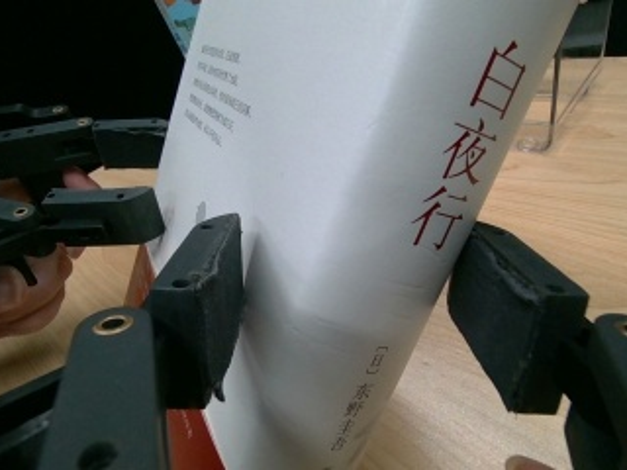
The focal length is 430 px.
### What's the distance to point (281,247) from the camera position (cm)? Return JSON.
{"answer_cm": 8.5}

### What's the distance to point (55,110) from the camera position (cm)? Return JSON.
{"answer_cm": 21.2}

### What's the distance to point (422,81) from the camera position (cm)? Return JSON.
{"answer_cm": 6.4}

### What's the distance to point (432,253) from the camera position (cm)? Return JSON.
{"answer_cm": 7.5}

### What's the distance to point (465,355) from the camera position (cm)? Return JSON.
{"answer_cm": 20.1}

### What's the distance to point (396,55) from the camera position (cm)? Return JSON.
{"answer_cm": 6.5}

